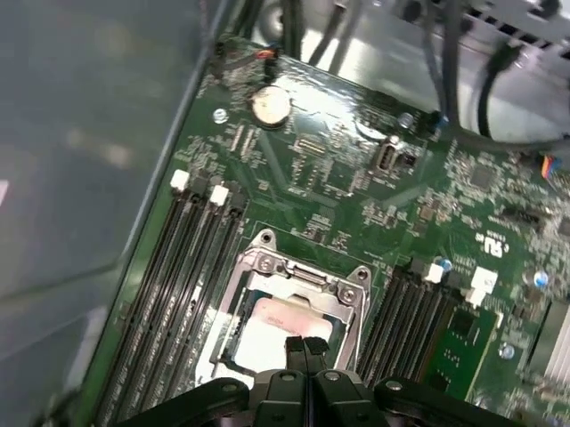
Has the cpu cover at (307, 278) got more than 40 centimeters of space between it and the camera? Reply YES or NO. NO
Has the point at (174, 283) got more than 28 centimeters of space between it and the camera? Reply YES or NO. NO
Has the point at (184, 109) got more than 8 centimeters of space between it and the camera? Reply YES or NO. YES
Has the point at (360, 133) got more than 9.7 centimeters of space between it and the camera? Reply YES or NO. YES
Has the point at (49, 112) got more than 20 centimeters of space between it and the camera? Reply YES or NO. NO
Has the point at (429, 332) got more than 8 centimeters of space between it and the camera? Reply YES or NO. YES
